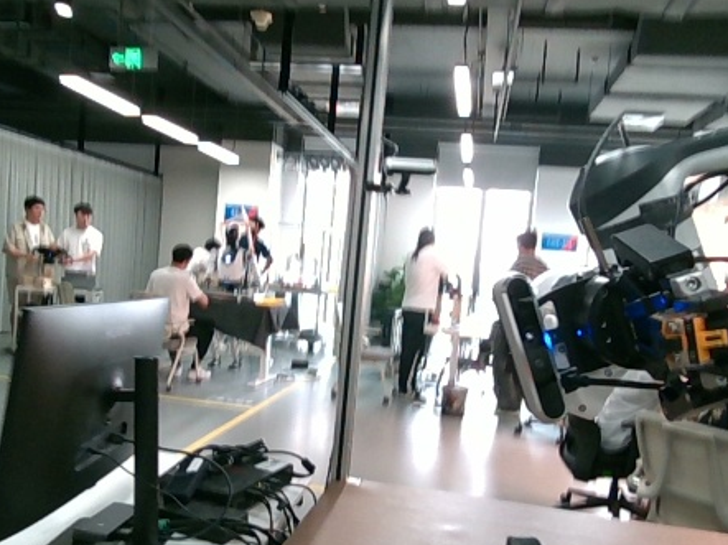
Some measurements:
**Please compute the straight-line distance between the point at x=83, y=511 and the point at x=152, y=336. Use m. Answer in JSON.**
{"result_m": 0.36}

**Say how far the point at x=659, y=534 is from the point at x=320, y=486. Use m. Answer in JSON.**
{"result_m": 0.75}

**Pick the farther one: the point at x=152, y=336 or the point at x=15, y=451. Answer in JSON.**
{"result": "point at x=152, y=336"}

**Say the depth of the point at x=659, y=534. Use m. Answer in JSON.**
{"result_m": 1.35}

**Checking: how far is the point at x=320, y=486 from my camera right now? Use m. Answer in JSON.**
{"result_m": 1.44}

**Check if the point at x=633, y=259 is closer to camera than the point at x=720, y=486. Answer in JSON.**
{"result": true}

**Please report the distance between the lens and the point at x=83, y=511. Use m. Answer in JSON.**
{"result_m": 1.18}

